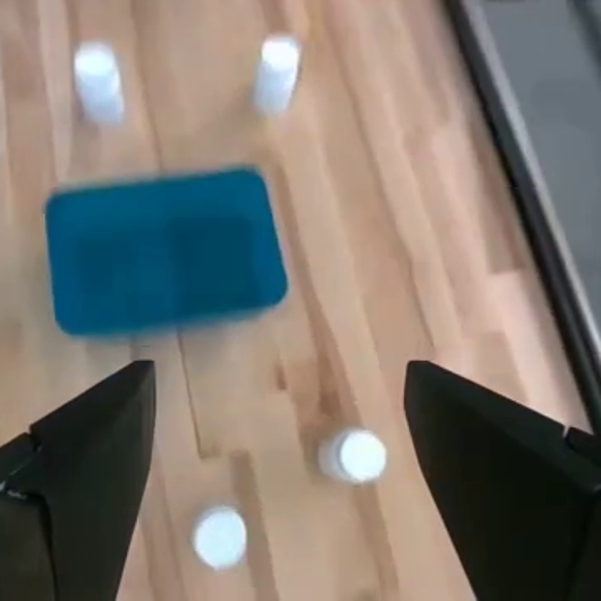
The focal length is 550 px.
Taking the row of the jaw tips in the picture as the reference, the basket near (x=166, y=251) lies above it.
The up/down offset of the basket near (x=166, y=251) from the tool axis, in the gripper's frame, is 79 millimetres down.
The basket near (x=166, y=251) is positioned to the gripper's left.
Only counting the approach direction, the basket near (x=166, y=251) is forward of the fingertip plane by 386 millimetres.
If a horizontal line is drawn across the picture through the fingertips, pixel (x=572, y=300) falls above it.
